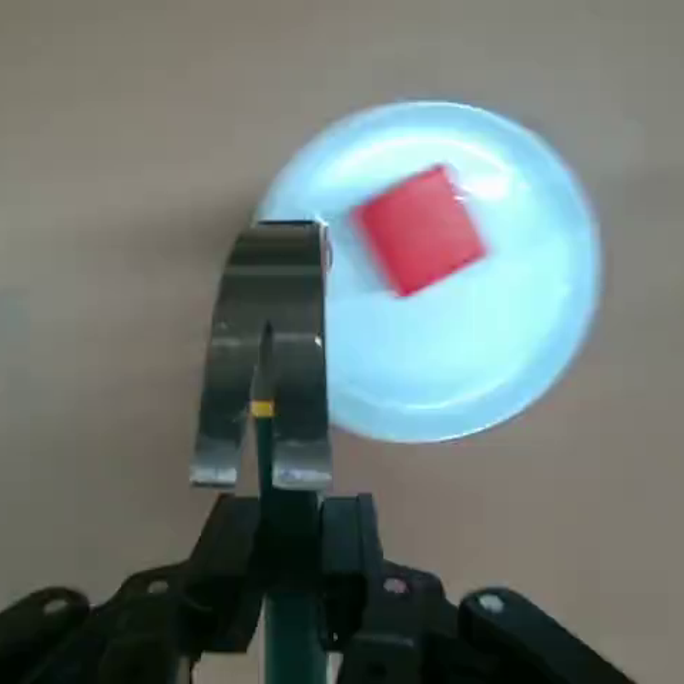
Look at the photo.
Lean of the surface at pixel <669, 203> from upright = 90 degrees
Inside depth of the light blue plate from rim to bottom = 0.017 m
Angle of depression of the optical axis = 76 degrees
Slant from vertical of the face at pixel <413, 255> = 71 degrees
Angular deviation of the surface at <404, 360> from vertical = 85 degrees
